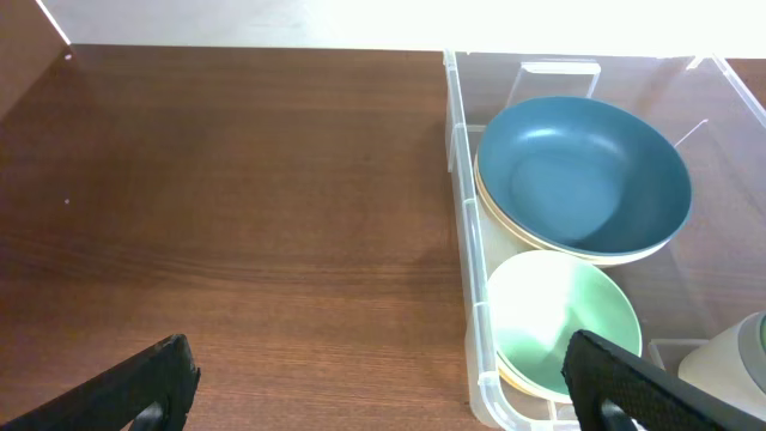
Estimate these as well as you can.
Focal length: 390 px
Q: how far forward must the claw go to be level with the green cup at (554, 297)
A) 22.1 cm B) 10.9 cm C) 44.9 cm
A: A) 22.1 cm
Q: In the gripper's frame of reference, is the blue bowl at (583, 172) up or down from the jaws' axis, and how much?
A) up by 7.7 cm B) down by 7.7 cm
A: B) down by 7.7 cm
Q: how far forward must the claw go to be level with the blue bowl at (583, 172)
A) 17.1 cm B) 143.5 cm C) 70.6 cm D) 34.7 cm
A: D) 34.7 cm
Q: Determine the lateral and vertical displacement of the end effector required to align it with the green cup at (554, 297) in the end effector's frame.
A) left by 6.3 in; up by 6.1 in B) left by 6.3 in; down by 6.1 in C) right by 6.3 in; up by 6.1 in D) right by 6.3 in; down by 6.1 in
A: D) right by 6.3 in; down by 6.1 in
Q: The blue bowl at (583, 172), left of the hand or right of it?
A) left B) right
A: B) right
